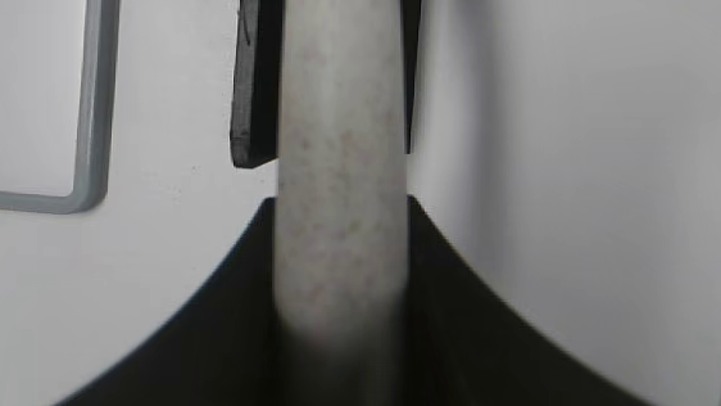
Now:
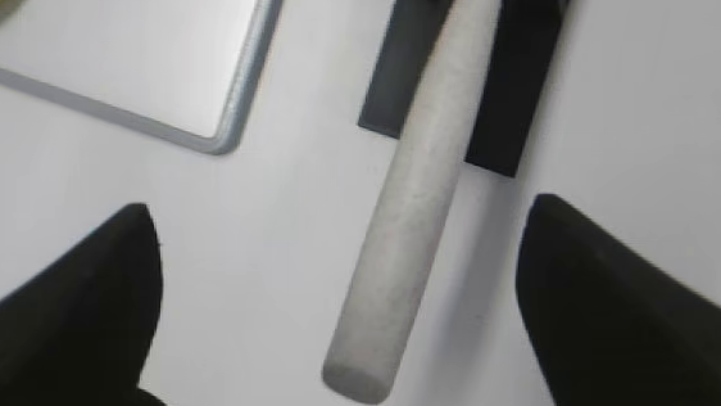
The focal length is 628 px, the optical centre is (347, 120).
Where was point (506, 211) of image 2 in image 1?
[406, 199]
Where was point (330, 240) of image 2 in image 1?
hidden
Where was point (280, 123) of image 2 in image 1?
[146, 160]
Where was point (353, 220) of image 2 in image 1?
hidden
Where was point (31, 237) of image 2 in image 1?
out of view
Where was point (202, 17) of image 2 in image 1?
[28, 61]
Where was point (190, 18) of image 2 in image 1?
[15, 66]
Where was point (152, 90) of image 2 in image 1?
out of view
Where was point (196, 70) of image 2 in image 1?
[36, 121]
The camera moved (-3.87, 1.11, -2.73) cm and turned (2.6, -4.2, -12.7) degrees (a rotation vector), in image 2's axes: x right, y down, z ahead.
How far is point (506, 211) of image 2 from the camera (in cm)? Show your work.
Match in image 1: (406, 199)
Lens distortion: small
Corrected for the turn = (406, 199) rotated by (-2.6, 4.2, 12.7) degrees = (431, 245)
Shift in x = 431 - 506 = -75 px
Pixels from centre = 431 - 347 = 84 px
Depth = (focal length * move right - pixels from centre * move ahead) / shift = (628 * (-3.87) - 84 * (-2.73)) / (-75) = (-2430.36 - (-229.32)) / (-75) = -2201.04 / (-75) = 29.3 cm
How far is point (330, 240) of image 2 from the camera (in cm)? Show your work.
Match in image 1: hidden, so can't triangulate
Estimated depth ~ 31.0 cm
